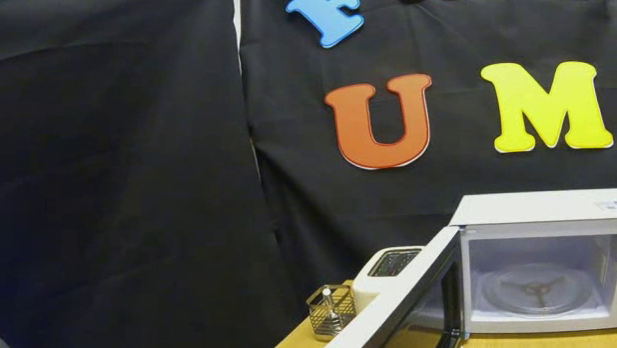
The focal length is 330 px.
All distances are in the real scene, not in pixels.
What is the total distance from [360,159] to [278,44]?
1.766 feet

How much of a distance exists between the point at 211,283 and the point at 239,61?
78.1 cm

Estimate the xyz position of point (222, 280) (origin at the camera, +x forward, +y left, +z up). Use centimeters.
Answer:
(86.1, 26.4, -33.3)

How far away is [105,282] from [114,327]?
13.9 centimetres

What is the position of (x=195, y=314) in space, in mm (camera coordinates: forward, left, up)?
(793, 346, -424)

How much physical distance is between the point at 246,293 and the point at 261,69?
799 millimetres

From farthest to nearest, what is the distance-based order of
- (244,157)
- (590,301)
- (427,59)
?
(244,157) > (427,59) > (590,301)

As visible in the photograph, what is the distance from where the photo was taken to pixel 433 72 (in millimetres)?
830

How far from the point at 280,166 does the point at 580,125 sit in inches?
34.67

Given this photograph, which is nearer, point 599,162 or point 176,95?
point 599,162

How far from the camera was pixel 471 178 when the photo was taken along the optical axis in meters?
0.78

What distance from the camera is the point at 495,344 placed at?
39.8cm

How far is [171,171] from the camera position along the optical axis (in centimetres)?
83.0

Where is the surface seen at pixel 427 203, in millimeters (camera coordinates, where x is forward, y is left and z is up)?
(828, -326, -86)

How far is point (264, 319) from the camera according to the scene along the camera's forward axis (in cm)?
91.0

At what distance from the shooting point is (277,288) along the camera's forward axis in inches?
37.78

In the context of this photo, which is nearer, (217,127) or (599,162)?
(599,162)

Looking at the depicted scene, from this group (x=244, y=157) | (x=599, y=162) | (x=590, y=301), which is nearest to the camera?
(x=590, y=301)

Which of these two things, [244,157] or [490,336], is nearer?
[490,336]

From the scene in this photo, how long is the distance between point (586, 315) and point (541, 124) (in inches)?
23.03

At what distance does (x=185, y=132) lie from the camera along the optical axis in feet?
2.84

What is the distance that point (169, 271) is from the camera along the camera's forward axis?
78.0 cm

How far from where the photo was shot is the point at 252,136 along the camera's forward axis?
995 millimetres
